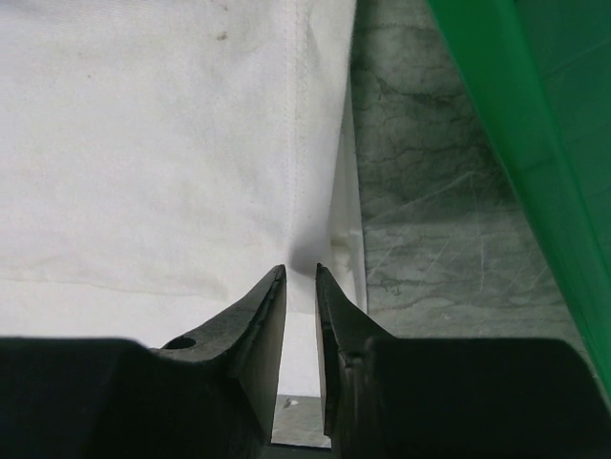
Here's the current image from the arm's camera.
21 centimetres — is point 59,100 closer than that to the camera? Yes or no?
yes

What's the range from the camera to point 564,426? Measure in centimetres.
2.9 centimetres

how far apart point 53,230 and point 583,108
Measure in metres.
0.229 metres

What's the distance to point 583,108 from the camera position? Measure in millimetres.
126 millimetres

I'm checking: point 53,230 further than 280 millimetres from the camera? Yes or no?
no

